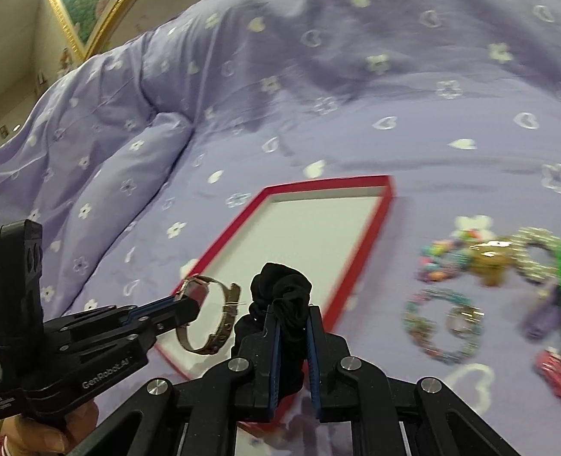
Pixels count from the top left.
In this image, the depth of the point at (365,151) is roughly 378 mm.
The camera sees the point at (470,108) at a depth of 309 mm.
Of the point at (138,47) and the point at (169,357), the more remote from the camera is the point at (138,47).
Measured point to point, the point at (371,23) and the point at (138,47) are 837 mm apart.
